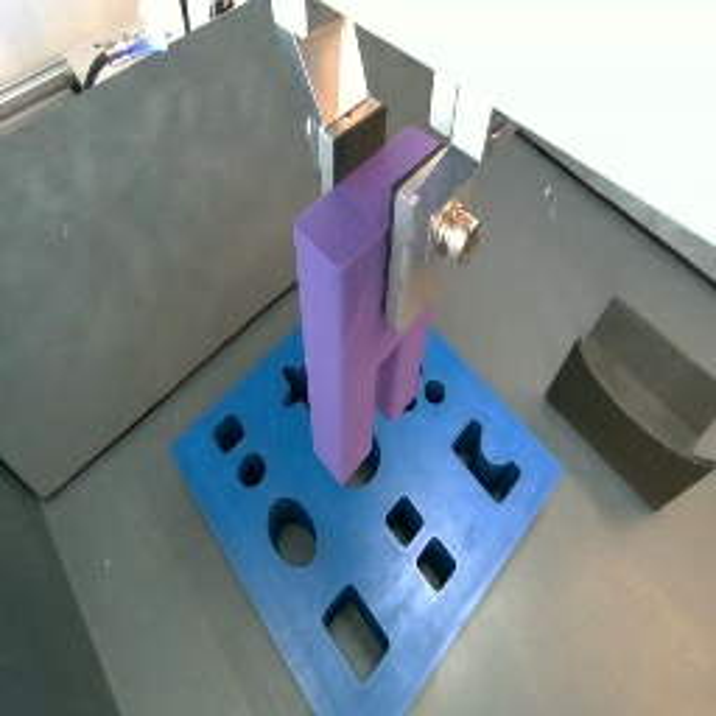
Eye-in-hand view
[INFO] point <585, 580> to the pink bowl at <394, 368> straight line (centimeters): no pink bowl visible
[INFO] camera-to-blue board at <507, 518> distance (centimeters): 33.4
